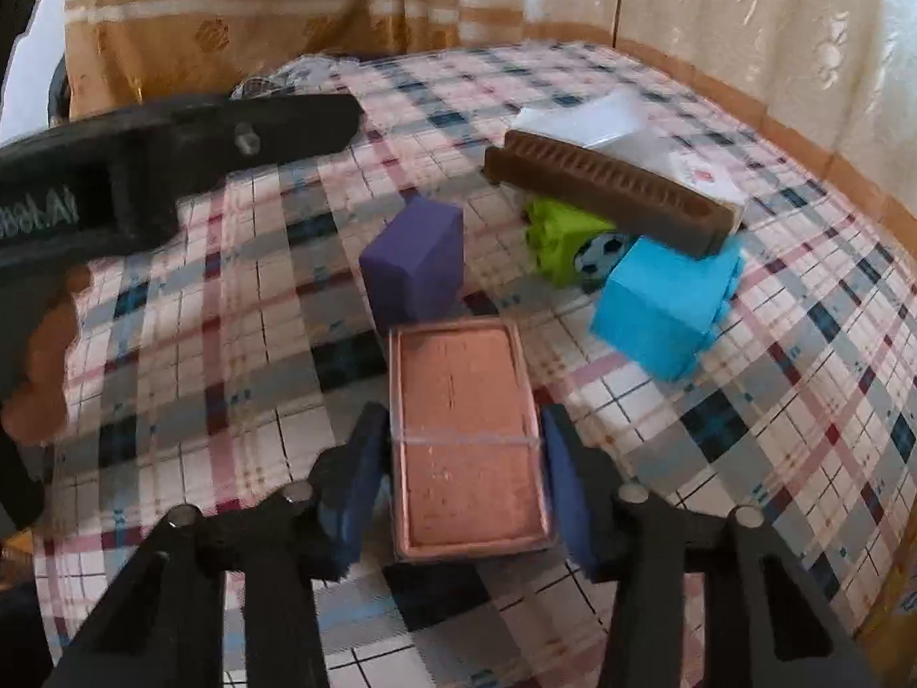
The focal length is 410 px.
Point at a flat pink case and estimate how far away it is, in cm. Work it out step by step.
Position in the image: (468, 436)
Edges: (393, 443), (539, 431)
Span in pixels = √((539 - 393)² + (443 - 431)²) = 146 px
Physical span ≈ 4.1 cm
Distance from the camera = focal length · physical span / span in pixels = 410 · 4.1 / 146 = 11.5 cm
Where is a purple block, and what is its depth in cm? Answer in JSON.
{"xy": [415, 270], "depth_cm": 11.8}
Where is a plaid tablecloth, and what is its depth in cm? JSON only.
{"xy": [213, 416], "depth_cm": 12.6}
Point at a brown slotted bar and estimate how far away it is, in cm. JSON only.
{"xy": [610, 191], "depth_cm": 13.6}
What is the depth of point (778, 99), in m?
0.258
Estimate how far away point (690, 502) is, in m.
0.107
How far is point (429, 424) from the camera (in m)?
0.111
